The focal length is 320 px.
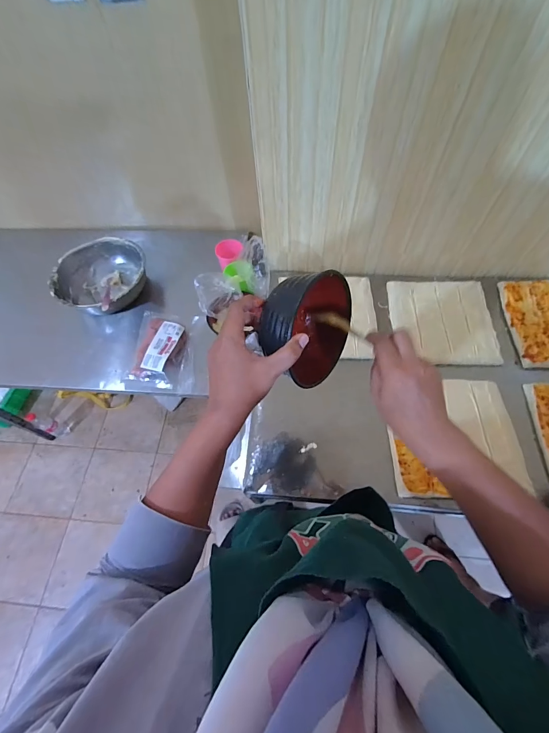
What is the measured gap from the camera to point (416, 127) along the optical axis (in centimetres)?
58.8

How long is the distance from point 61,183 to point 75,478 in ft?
3.980

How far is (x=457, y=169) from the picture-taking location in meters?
0.648

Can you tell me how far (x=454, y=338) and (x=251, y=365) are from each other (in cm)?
63.9

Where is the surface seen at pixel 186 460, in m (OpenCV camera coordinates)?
(-0.094, 0.101, 0.341)

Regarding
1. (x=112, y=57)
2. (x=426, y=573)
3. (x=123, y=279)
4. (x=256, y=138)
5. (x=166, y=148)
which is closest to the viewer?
(x=426, y=573)

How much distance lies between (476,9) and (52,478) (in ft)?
6.369

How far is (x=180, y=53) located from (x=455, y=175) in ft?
2.121

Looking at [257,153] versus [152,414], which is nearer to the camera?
[257,153]

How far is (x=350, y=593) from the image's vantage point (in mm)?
216

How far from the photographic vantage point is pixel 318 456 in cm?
72.2

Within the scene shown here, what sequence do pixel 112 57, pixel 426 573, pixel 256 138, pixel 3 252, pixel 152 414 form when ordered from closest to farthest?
pixel 426 573, pixel 256 138, pixel 112 57, pixel 3 252, pixel 152 414

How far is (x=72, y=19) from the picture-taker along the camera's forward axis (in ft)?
2.211

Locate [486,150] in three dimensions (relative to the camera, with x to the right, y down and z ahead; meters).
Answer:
(0.403, -0.411, 0.609)

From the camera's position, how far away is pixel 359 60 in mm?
509

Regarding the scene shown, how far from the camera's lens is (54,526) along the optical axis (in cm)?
138.9

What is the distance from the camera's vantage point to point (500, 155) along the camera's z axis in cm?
61.6

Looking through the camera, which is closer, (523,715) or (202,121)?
(523,715)

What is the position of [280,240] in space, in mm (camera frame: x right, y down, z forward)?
(16, -328, 831)

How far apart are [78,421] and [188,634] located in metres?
1.684

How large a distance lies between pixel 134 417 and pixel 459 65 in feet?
5.284

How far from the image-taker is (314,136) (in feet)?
2.009

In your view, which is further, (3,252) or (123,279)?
(3,252)
